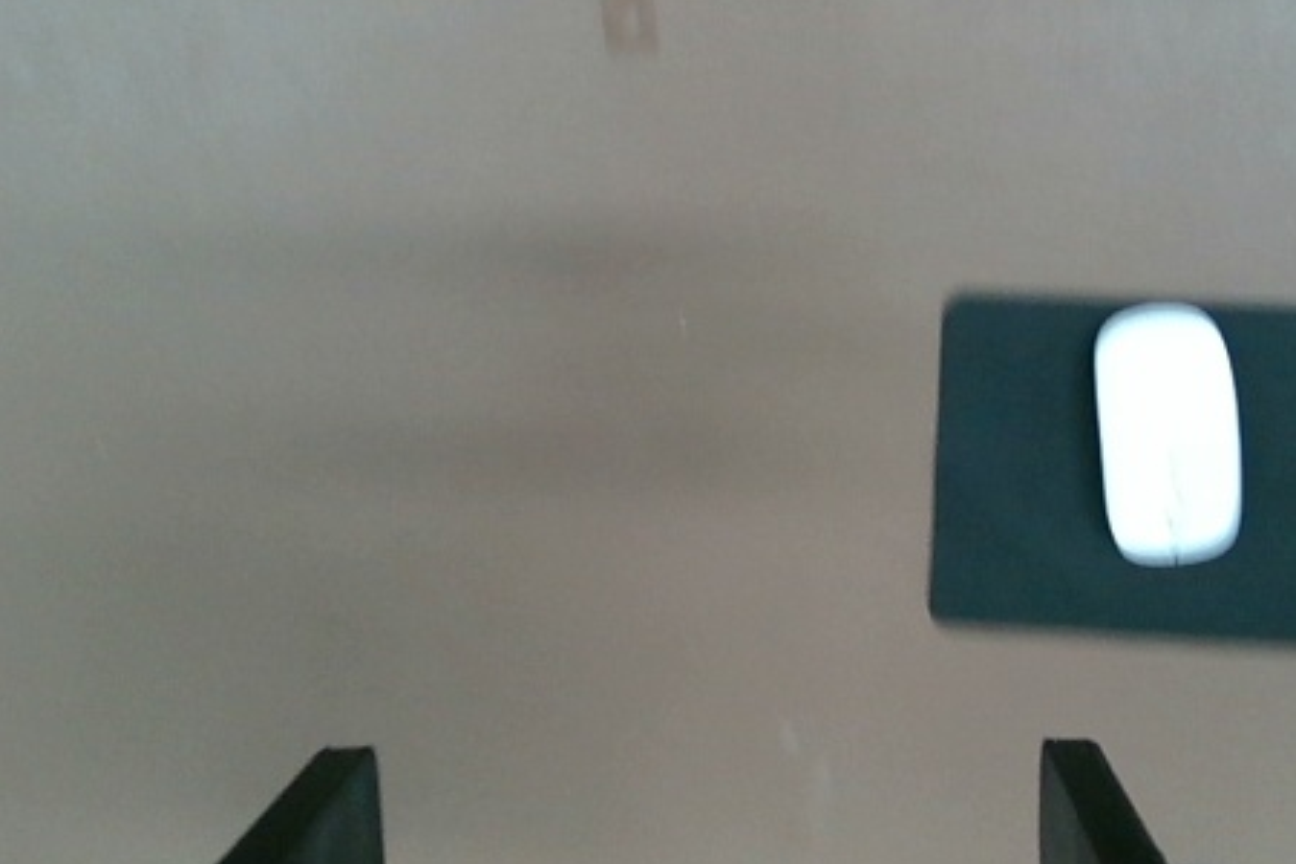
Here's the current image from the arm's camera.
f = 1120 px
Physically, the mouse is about 12.1 cm in length.
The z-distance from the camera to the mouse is 48.9 cm.
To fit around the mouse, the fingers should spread 5.9 cm.
